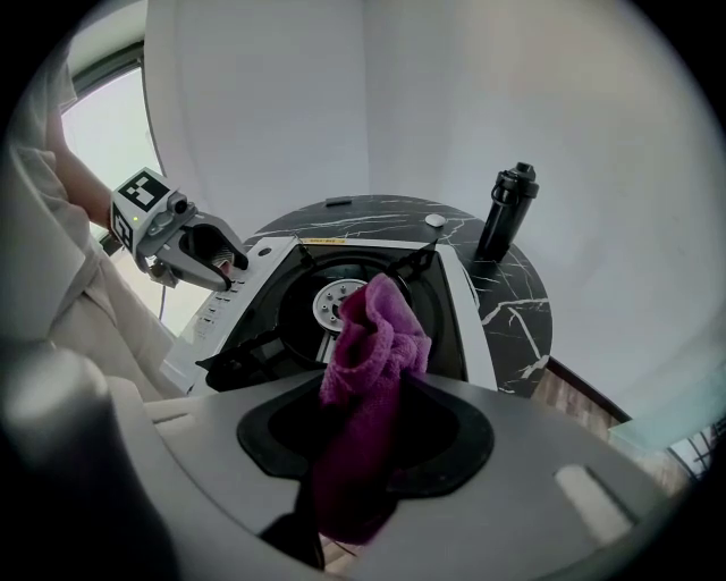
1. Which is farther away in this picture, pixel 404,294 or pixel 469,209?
Pixel 469,209
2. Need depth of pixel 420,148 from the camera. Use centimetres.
70.5 centimeters
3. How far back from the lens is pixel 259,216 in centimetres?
68.6 centimeters
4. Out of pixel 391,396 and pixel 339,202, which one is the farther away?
Pixel 339,202
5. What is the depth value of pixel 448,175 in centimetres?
69.3 centimeters
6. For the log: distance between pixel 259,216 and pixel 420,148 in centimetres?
85.8 centimeters
